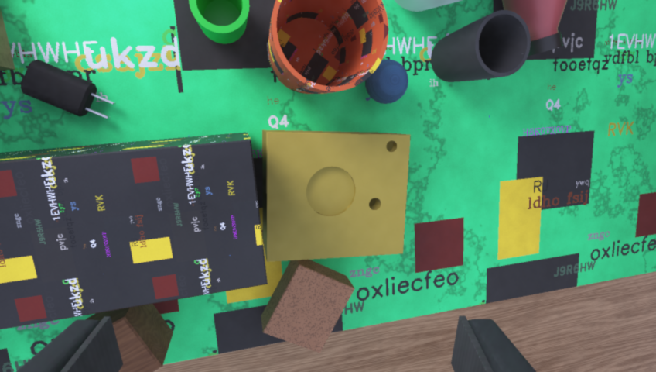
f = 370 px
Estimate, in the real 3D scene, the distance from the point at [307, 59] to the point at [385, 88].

Around 0.077 m.

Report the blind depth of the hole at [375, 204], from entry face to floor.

Around 0.013 m.

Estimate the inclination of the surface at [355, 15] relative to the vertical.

Around 3 deg.

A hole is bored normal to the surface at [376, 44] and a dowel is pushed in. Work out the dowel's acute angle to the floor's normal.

Around 89 deg.

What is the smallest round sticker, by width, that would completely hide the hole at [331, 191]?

Around 0.042 m.

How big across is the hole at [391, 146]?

Around 0.010 m.

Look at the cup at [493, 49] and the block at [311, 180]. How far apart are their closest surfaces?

Around 0.076 m.

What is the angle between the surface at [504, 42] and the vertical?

Around 2 deg.

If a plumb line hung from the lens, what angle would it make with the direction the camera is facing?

Around 16 deg.

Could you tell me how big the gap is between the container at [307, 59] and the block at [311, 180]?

Around 0.030 m.

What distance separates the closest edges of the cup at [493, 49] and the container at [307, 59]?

Around 0.085 m.

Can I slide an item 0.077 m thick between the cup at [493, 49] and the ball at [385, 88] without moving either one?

No.

